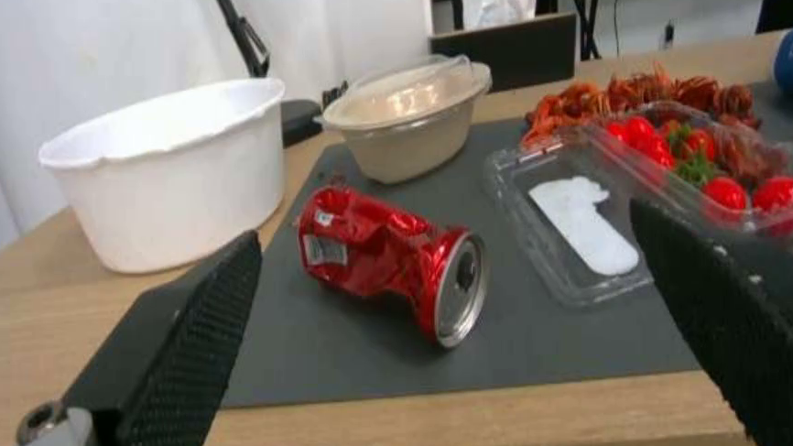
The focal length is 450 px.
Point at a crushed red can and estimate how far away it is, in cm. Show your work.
Location: (388, 264)
Edges: (303, 206), (484, 305)
Span in pixels = √((484 − 303)² + (305 − 206)²) = 206 px
True span ≈ 13.4 cm
Depth = focal length × true span ÷ span in pixels = 450 × 13.4 ÷ 206 = 29.3 cm
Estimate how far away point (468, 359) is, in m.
0.247
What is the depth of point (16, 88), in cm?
85.4
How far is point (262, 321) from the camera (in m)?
0.308
